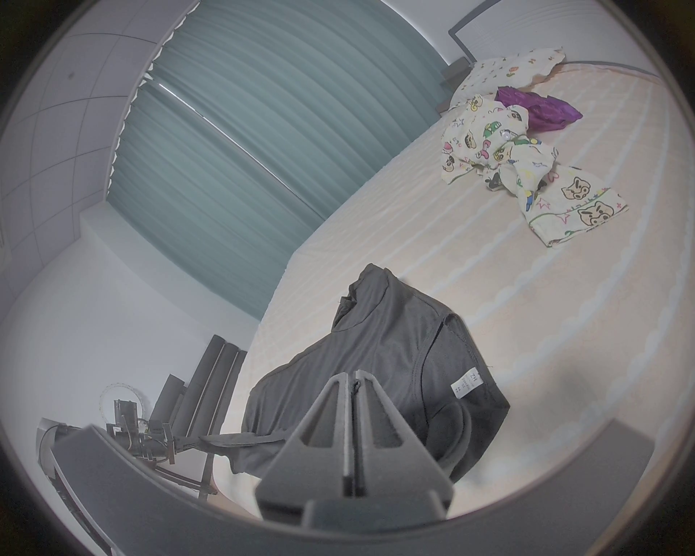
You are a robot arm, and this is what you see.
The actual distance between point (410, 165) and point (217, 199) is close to one hundred sixty-eight centimetres.
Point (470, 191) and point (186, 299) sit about two hundred sixty-two centimetres from each other.
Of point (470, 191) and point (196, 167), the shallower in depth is point (470, 191).
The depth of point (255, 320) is two hundred thirty-four centimetres.
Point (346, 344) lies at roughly thirty-two centimetres from the camera.
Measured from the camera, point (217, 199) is one hundred forty-six centimetres away.
